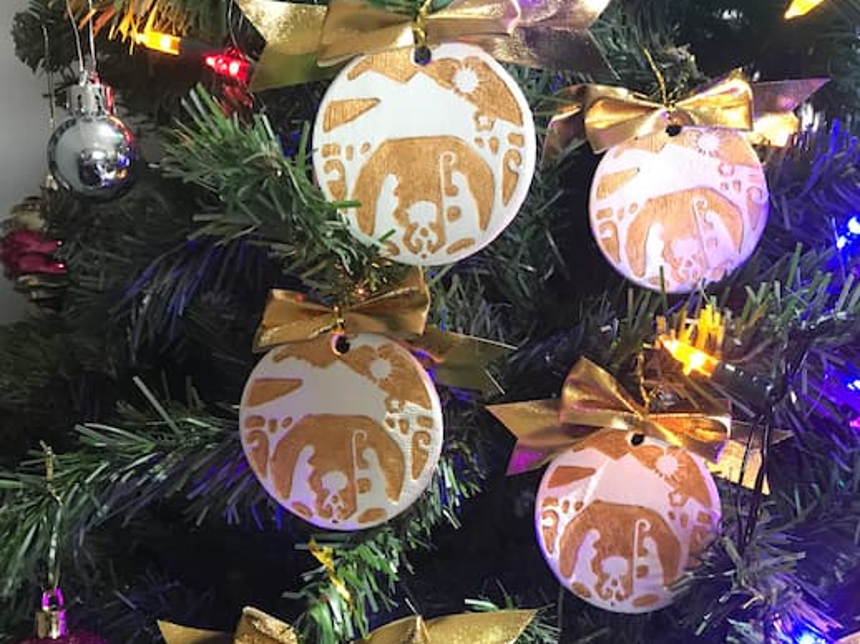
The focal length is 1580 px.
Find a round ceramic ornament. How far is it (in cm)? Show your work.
Position in the image: (425, 151)
Edges: (322, 100), (523, 200)
Apparent span = √((523 - 322)² + (200 - 100)²) = 225 px
True span ≈ 6.7 cm
Distance from the camera = focal length × true span / apparent span = 1580 × 6.7 / 225 = 47.0 cm
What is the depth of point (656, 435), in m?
0.49
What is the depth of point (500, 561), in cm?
56.2
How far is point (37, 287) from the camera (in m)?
0.65
